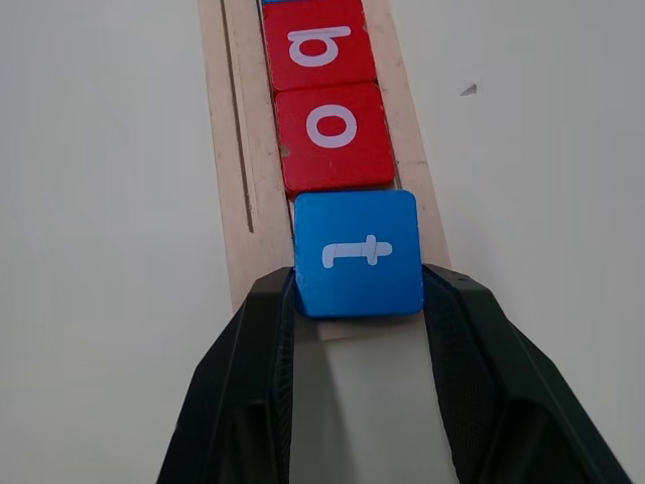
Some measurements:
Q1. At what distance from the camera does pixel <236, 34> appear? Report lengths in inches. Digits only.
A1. 4.8

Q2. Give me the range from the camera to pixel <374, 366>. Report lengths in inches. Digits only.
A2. 4.0

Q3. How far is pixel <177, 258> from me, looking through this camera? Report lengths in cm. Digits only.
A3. 11.2

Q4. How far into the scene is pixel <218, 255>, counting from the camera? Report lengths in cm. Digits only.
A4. 11.1

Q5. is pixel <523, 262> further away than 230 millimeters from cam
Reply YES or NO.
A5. NO.

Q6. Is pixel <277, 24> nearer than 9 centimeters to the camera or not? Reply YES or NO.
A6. NO.

